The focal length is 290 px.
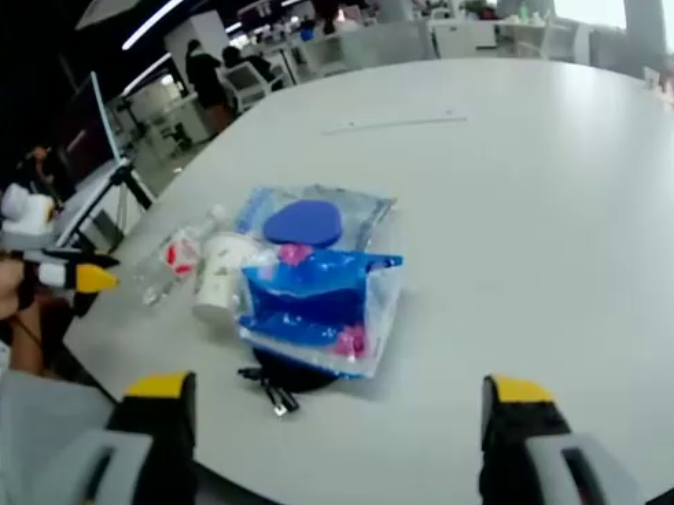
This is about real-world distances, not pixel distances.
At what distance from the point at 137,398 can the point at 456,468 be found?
18.8 cm

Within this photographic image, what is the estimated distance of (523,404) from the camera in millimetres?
72

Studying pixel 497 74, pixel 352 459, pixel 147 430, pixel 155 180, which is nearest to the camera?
pixel 147 430

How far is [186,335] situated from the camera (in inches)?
11.56

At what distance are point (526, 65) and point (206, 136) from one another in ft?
13.880

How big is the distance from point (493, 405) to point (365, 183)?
344 millimetres

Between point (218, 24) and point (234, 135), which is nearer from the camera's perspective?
point (234, 135)

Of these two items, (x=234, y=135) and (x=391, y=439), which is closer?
(x=391, y=439)

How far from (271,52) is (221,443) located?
3838 mm

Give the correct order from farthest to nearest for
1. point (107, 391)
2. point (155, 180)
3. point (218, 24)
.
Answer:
point (218, 24) → point (155, 180) → point (107, 391)

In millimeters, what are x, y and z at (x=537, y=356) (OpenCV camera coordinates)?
(154, 79, 171)

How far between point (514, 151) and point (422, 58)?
3.394ft

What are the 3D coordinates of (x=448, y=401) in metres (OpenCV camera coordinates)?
(0.080, 0.107, 0.176)

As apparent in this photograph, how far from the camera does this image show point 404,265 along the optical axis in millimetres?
273

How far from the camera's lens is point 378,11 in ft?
6.353

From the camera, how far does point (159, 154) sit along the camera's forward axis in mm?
4191

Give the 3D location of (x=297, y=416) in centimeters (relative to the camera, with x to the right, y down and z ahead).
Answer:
(-3.1, 13.1, 20.0)

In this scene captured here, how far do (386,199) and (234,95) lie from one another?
3.285 m

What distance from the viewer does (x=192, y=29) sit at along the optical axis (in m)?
3.835

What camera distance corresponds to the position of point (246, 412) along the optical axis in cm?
21.2

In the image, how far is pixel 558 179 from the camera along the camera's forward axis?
0.282 metres

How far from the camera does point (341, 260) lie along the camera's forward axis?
25.2 centimetres
